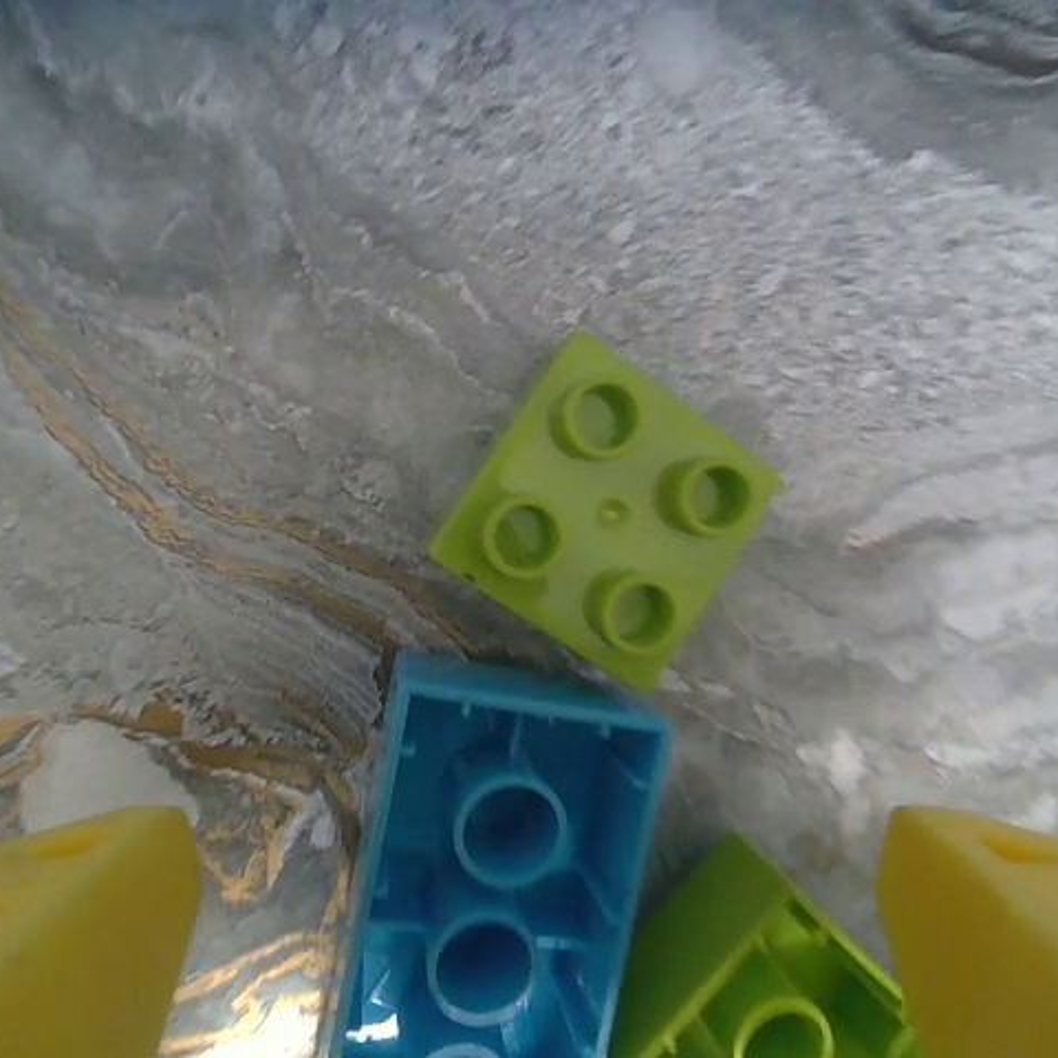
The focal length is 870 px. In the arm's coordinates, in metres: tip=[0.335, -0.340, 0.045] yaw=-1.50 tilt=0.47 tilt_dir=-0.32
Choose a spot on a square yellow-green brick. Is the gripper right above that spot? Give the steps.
Square yellow-green brick: pixel (607, 512)
Spot straight below the gripper: (526, 835)
Offset right in the image ≈ 0.011 m
Offset up in the image ≈ 0.037 m
Image right, in the arm's axes = (cos(yaw), sin(yaw)) = (cos(-1.50), sin(-1.50)) = (0.071, -0.997)
Image up, in the arm's axes = (-sin(yaw), cos(yaw)) = (0.997, 0.071)
Move = offset right × image right + offset up × image up = 0.011 × (0.071, -0.997) + 0.037 × (0.997, 0.071) = (0.038, -0.008) m
Goal = tip + move = (0.335, -0.340) + (0.038, -0.008) = (0.373, -0.348) m
Distance to move = √(0.038² + (-0.008)²) = 0.039 m
Lined up (within 0.02 m)? 0.039 ≥ 0.02, so no
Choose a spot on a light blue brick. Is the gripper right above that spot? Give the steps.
Light blue brick: pixel (503, 849)
Spot straight below the gripper: (526, 835)
Offset right in the image ≈ -0.002 m
Offset up in the image ≈ -0.002 m
Image right, in the arm's axes = (cos(yaw), sin(yaw)) = (cos(-1.50), sin(-1.50)) = (0.071, -0.997)
Image up, in the arm's axes = (-sin(yaw), cos(yaw)) = (0.997, 0.071)
Move = offset right × image right + offset up × image up = -0.002 × (0.071, -0.997) + (-0.002) × (0.997, 0.071) = (-0.002, 0.002) m
Goal = tip + move = (0.335, -0.340) + (-0.002, 0.002) = (0.333, -0.338) m
Distance to move = √((-0.002)² + 0.002²) = 0.003 m
Lined up (within 0.02 m)? 0.003 < 0.02, so yes
